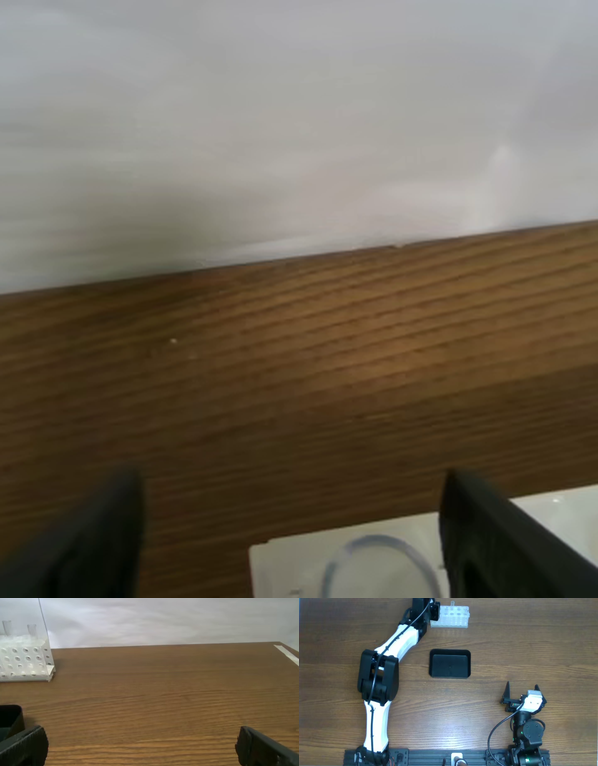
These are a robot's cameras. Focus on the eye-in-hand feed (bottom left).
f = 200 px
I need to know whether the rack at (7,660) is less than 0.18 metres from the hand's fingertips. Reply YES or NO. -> NO
